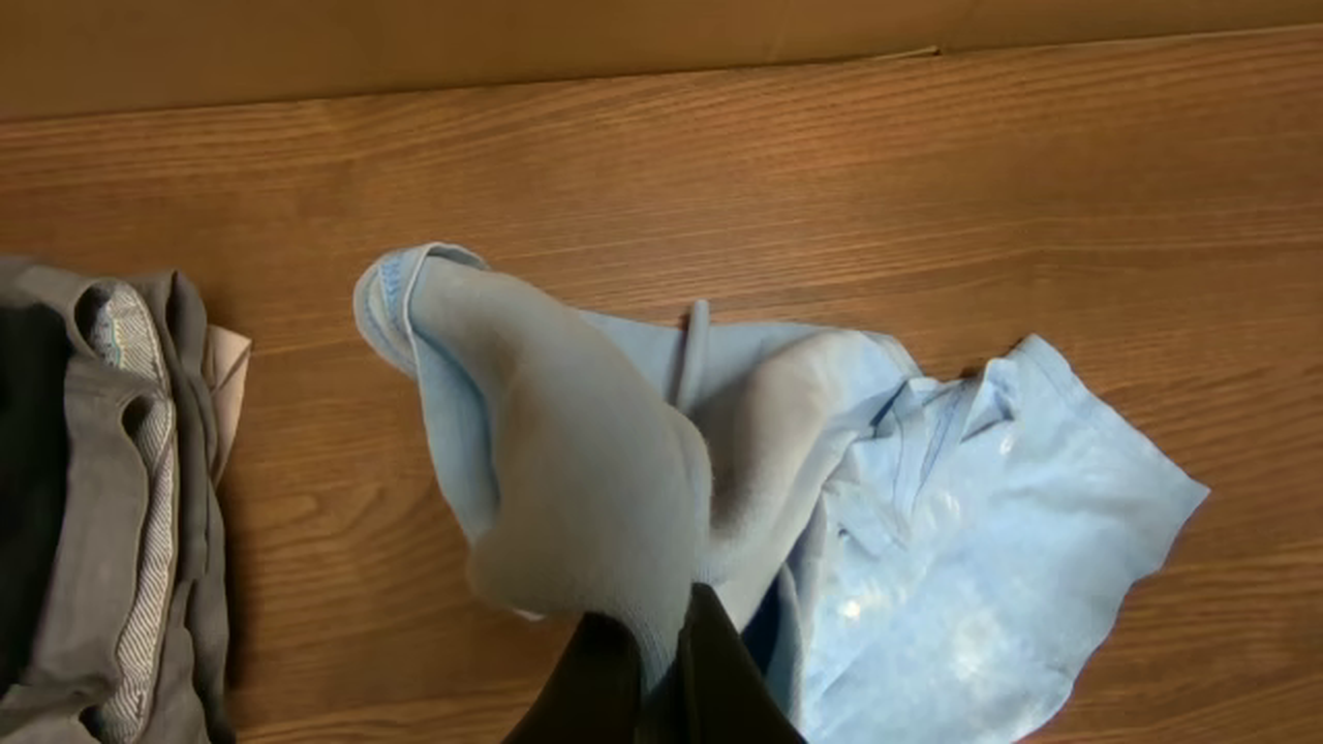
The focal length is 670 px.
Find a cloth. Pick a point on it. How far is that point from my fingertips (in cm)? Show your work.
Where the fingertips would meet: pixel (656, 611), depth ≈ 9.5 cm
Cloth: pixel (34, 348), depth ≈ 29.1 cm
Ahead = object depth - fingertip depth = 29.1 - 9.5 = 19.6 cm
Right of the fingertips ≈ -27.4 cm
Down from the fingertips ≈ -4.5 cm
Distance = √(ahead² + right² + down²) = √(19.6² + (-27.4)² + (-4.5)²) = 34.0 cm
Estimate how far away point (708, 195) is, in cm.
45.1
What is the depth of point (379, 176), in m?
0.430
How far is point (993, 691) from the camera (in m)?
0.414
